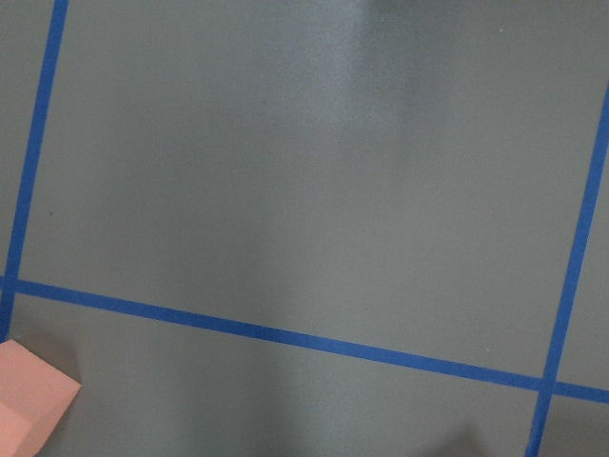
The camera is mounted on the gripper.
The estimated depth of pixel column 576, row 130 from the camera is 316mm.
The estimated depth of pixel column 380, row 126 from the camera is 315mm.
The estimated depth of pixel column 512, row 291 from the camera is 321mm.
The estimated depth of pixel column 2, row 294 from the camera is 319mm.
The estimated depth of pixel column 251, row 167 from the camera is 316mm.
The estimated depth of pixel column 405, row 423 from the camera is 325mm.
